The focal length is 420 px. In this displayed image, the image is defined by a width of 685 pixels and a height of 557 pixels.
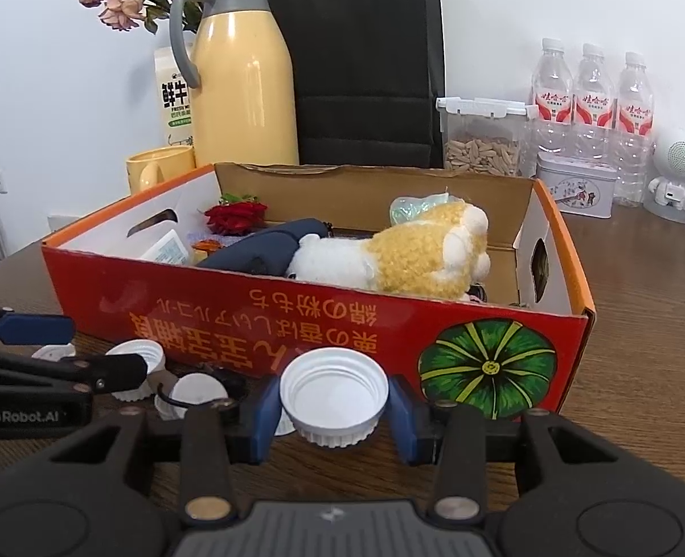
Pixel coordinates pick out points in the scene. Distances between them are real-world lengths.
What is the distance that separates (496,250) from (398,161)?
24.5 centimetres

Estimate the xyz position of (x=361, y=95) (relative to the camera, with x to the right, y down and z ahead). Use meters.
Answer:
(0.027, -0.252, 0.547)

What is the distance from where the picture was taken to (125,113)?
86.0 centimetres

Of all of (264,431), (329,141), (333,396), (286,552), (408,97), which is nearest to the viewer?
(286,552)

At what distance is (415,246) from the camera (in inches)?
8.41

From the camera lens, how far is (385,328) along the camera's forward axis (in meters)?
0.175

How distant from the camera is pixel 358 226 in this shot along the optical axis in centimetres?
41.2

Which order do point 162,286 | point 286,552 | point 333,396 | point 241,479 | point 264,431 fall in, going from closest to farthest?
1. point 286,552
2. point 264,431
3. point 333,396
4. point 241,479
5. point 162,286

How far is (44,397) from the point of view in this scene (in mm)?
119

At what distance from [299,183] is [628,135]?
45.9 cm

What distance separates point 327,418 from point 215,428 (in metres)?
0.054

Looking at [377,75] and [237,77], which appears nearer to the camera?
[237,77]

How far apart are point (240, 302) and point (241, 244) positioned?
0.296ft

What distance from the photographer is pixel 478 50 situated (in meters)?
0.552

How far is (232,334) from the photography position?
0.209m

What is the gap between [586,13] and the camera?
1.494 ft

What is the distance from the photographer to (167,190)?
0.367m

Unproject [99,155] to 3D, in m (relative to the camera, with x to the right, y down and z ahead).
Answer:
(-0.639, -0.328, 0.953)

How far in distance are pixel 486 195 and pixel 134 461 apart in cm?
34.9

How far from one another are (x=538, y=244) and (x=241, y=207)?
265 millimetres

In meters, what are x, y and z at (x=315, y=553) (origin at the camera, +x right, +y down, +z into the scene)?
(-0.003, 0.036, 0.047)

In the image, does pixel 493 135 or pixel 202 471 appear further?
pixel 493 135
